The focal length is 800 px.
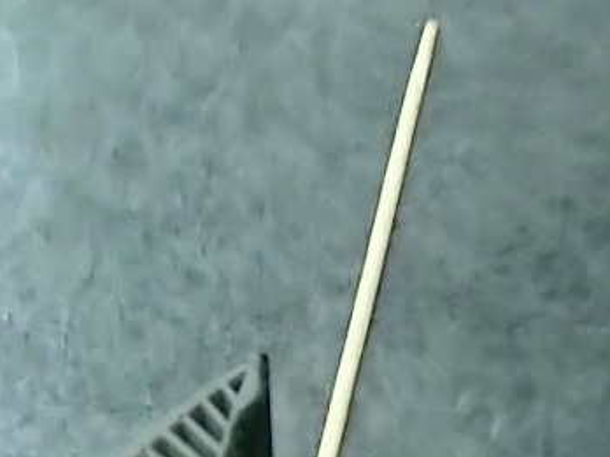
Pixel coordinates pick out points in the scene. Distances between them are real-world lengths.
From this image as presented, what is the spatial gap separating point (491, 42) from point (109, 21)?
0.362 feet

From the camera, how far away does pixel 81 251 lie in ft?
0.752

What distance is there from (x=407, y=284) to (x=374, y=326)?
1.6 cm

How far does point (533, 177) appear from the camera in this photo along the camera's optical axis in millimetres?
240

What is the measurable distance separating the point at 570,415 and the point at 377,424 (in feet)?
0.196

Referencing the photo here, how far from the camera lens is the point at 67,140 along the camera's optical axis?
0.230 metres

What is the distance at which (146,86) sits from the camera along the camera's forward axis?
231 millimetres

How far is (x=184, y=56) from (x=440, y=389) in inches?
4.83

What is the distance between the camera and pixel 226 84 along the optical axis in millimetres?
233

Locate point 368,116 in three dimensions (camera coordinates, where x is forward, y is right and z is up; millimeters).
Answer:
(236, 19, 33)

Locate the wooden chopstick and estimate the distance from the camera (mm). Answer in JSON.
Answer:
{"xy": [358, 323], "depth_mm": 235}

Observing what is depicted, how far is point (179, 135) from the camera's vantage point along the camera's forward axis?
0.757 feet

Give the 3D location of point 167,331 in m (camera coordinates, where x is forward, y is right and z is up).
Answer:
(0.229, -0.039, -0.030)

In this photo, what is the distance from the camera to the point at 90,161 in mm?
230

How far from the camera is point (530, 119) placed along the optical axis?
0.239m
